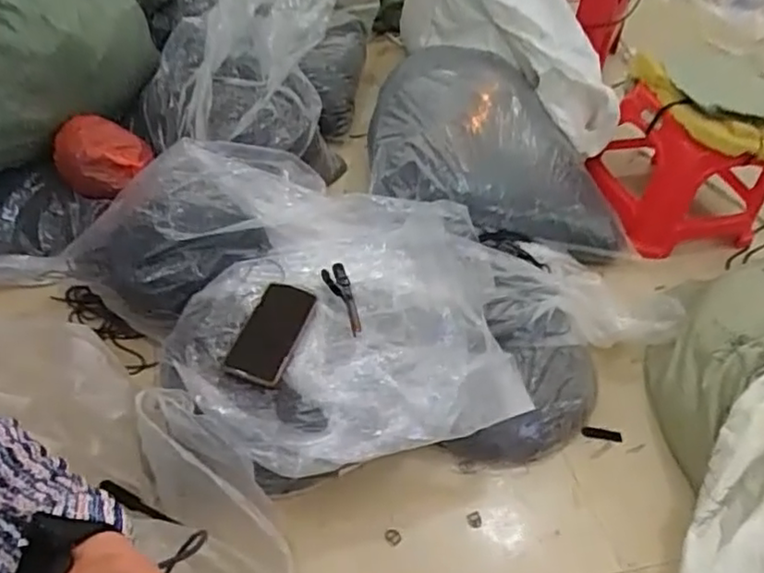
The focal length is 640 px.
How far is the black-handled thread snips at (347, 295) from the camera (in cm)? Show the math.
Edges: (324, 269), (357, 336)
Physical size ≈ 10.7 cm
Size in pixels = sqrt((357 - 324)^2 + (336 - 269)^2) = 75 px
Depth = focal length * physical size / size in pixels = 640 * 10.7 / 75 = 91.3 cm
